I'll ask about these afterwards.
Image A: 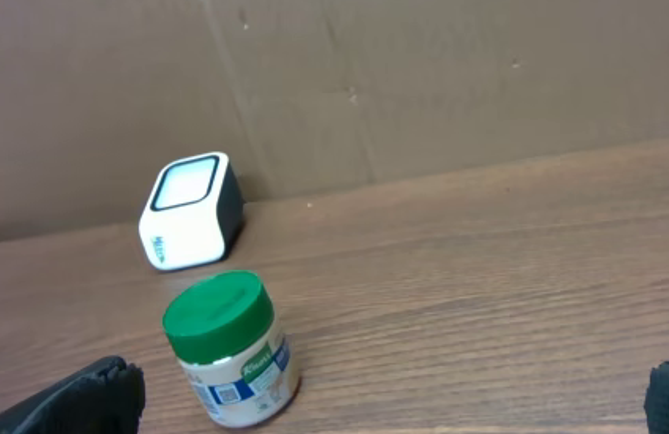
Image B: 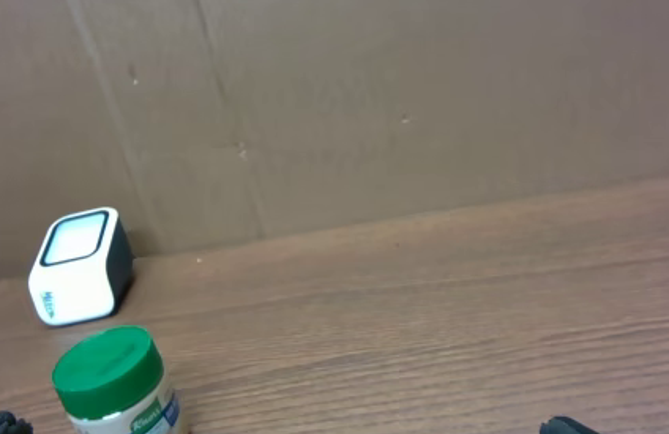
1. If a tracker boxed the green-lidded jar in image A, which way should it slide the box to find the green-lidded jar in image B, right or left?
Left
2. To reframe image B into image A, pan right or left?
Left
